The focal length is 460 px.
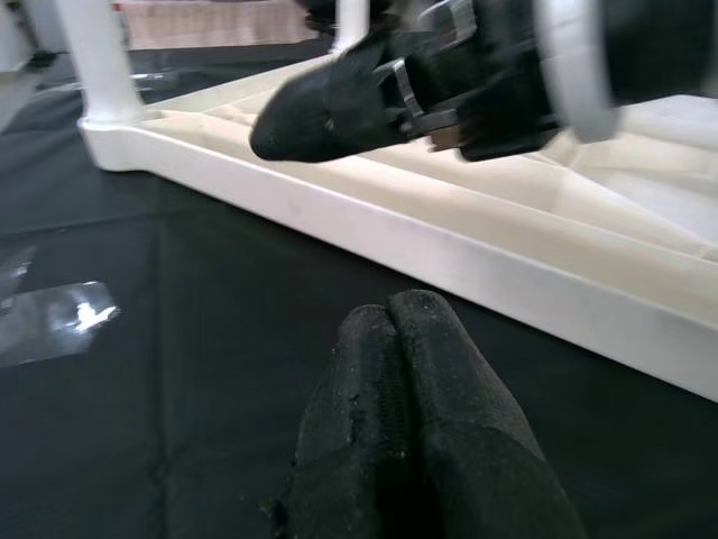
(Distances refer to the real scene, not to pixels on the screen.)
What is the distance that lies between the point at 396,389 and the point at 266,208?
242mm

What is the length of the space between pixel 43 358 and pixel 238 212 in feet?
0.468

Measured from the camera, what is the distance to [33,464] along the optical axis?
16.4 centimetres

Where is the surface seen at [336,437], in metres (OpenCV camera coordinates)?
(-0.003, 0.022, 0.060)

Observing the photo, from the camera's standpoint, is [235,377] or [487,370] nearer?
[487,370]

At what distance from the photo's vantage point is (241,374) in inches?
7.81

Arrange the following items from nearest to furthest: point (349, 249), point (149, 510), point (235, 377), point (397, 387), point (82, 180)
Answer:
1. point (397, 387)
2. point (149, 510)
3. point (235, 377)
4. point (349, 249)
5. point (82, 180)

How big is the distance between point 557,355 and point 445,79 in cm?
13.3

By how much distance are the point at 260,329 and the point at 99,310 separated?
8.4cm

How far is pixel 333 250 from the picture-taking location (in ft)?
0.898

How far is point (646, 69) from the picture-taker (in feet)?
0.364

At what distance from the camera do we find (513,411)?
6.4 centimetres

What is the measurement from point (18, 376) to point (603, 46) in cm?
24.3

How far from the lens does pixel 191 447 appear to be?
0.562 feet

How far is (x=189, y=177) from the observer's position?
0.327 metres

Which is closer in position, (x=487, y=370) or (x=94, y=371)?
(x=487, y=370)

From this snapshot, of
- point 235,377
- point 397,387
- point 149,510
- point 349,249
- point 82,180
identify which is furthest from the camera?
point 82,180

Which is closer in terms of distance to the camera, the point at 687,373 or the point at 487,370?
the point at 487,370

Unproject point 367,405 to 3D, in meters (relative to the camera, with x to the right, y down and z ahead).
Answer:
(0.001, 0.019, 0.063)

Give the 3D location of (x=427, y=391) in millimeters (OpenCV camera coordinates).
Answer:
(9, 18, 65)

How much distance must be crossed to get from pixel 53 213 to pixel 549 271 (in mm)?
306

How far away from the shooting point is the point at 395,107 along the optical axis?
153 mm

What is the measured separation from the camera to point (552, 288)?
201mm
